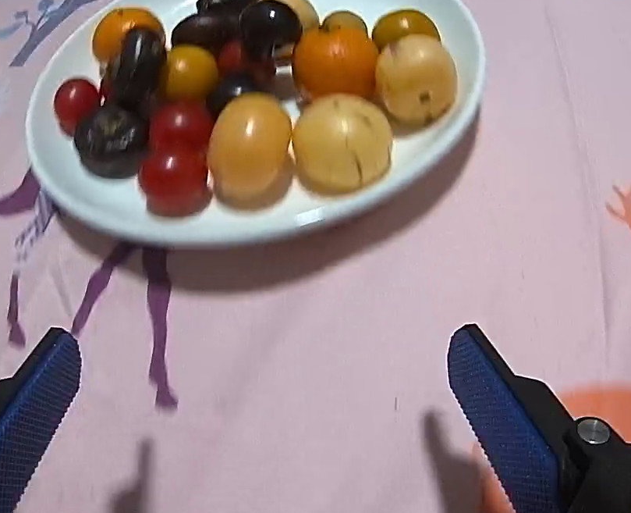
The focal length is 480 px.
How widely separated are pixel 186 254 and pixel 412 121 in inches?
4.85

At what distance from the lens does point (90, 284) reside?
20.6 centimetres

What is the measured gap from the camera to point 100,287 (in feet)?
0.673

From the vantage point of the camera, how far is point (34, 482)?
6.27 inches

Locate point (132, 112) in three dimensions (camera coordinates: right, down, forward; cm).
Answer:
(-9.3, -7.2, 22.4)

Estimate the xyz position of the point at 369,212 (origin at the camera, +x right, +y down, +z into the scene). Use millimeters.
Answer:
(24, -19, 212)

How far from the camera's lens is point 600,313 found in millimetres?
170

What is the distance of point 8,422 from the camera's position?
2.85 inches

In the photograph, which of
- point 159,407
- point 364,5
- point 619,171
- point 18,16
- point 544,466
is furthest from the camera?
point 18,16

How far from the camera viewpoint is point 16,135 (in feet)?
0.904

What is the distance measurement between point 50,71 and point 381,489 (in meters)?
0.285

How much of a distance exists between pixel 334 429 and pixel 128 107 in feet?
0.598

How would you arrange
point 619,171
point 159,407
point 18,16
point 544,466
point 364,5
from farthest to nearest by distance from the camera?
point 18,16 → point 364,5 → point 619,171 → point 159,407 → point 544,466

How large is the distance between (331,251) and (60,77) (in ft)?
0.664

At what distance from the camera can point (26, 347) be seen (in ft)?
0.636

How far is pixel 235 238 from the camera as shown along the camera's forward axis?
0.172 m

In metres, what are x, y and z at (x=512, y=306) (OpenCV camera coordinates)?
(0.078, 0.021, 0.180)

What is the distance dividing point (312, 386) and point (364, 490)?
44 millimetres

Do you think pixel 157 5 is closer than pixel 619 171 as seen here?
No

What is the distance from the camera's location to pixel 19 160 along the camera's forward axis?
261mm

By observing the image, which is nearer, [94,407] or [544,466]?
[544,466]

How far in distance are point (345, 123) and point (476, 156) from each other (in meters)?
0.076
